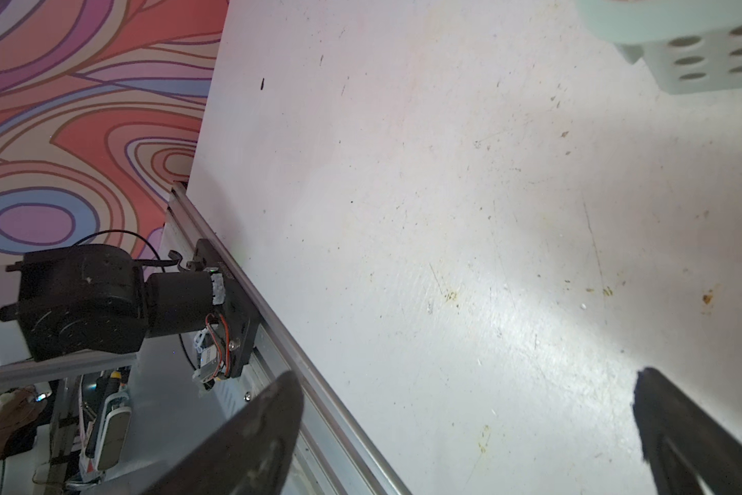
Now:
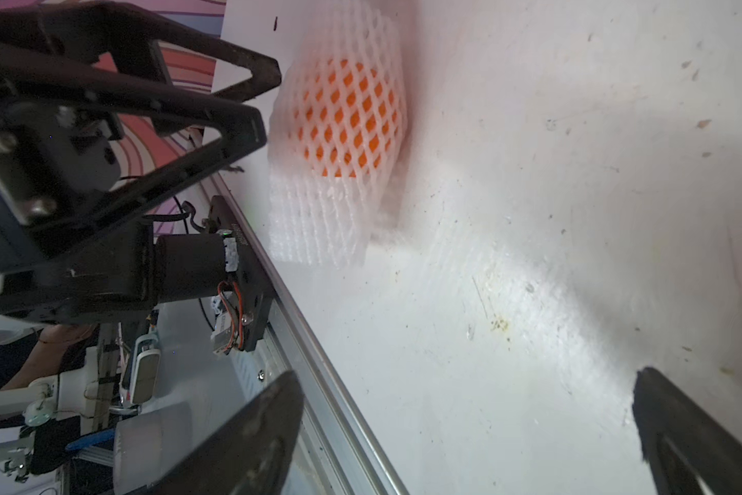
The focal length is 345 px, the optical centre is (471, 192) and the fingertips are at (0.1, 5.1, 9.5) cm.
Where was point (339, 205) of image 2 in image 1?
[319, 230]
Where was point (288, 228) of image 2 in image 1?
[272, 257]
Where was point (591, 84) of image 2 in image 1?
[500, 115]
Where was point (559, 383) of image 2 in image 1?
[493, 328]
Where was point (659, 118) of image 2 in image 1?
[541, 133]
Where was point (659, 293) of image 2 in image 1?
[549, 248]
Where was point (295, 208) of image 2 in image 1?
[278, 238]
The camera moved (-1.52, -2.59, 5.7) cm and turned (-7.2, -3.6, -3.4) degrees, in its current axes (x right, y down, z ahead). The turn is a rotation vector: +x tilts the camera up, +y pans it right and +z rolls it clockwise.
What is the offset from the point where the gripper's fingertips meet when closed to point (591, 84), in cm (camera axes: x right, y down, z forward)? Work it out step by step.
Match in image 1: (500, 115)
Lens distortion: small
Corrected for the turn = (500, 115) rotated by (7.2, 3.6, 3.4) degrees = (530, 70)
Shift in x = 530 - 591 = -61 px
Pixels from centre = 530 - 471 = 59 px
Depth = (focal length · move right - pixels from centre · move ahead) / shift = (345 · (-1.52) - 59 · 5.7) / (-61) = (-524.4 - 336.3) / (-61) = -860.7 / (-61) = 14.1 cm
Right of the camera ≈ 4.9 cm
Down from the camera ≈ -4.1 cm
Offset = (right, down, depth) - fingertips = (4.9, -4.1, 14.1) - (0.1, 5.1, 9.5) = (4.8, -9.2, 4.6) cm
Between the fingers? no
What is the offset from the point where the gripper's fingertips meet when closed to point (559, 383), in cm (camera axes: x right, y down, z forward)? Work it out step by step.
Match in image 1: (493, 328)
Lens distortion: small
Corrected for the turn = (493, 328) rotated by (7.2, 3.6, 3.4) degrees = (507, 282)
Shift in y = 282 - 383 = -101 px
Pixels from centre = 282 - 192 = 90 px
Depth = (focal length · move down - pixels from centre · move ahead) / shift = (345 · (-2.59) - 90 · 5.7) / (-101) = (-893.55 - 513) / (-101) = -1406.55 / (-101) = 13.9 cm
Right of the camera ≈ 3.6 cm
Down from the camera ≈ 7.1 cm
Offset = (right, down, depth) - fingertips = (3.6, 7.1, 13.9) - (0.1, 5.1, 9.5) = (3.5, 2.0, 4.4) cm
Between the fingers? no
